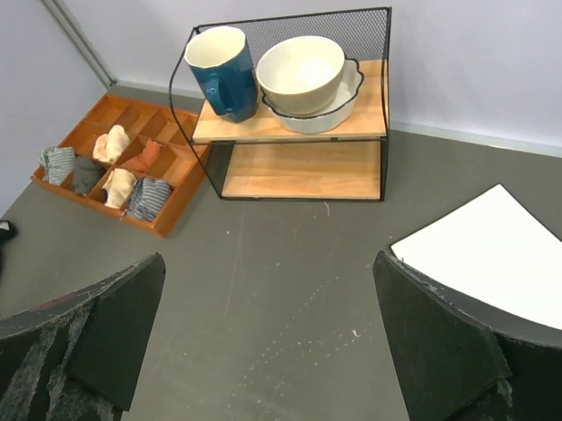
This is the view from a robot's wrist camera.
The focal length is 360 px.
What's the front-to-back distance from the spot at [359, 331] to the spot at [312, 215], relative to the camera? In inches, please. About 4.5 inches
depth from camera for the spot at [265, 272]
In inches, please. About 23.1 inches
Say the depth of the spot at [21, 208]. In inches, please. About 30.2 inches
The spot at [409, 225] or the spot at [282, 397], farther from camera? The spot at [409, 225]
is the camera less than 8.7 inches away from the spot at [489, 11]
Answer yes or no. No
